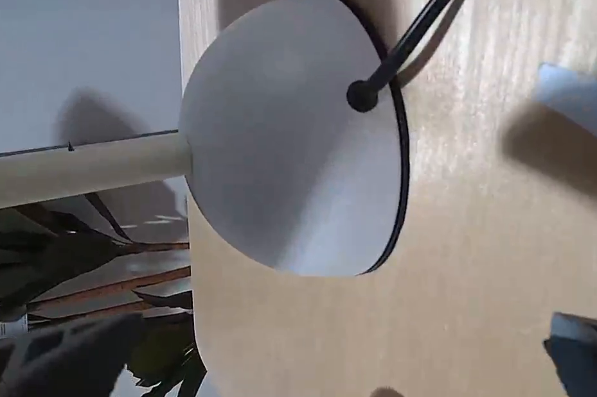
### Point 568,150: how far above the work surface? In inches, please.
0.0 in.

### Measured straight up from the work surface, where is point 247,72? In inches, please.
1.6 in.

